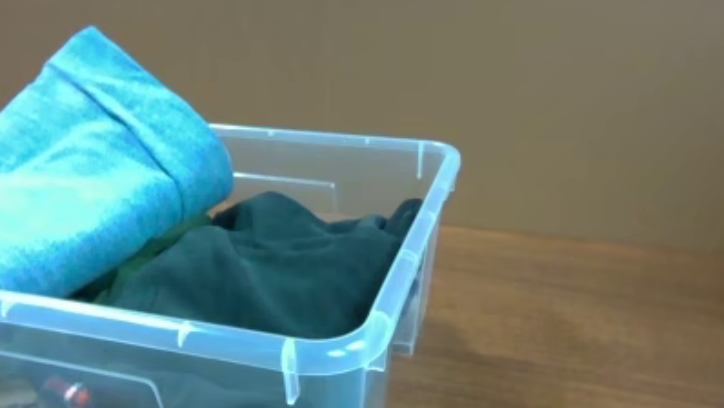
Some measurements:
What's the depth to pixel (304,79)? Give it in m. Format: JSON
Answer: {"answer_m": 0.621}
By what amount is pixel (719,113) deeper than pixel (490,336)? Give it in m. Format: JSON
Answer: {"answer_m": 0.081}
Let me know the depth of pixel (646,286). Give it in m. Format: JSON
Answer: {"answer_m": 0.510}
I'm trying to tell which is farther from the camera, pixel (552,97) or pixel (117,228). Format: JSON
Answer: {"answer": "pixel (552,97)"}
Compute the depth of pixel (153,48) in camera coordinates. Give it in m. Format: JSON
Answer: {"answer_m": 0.650}
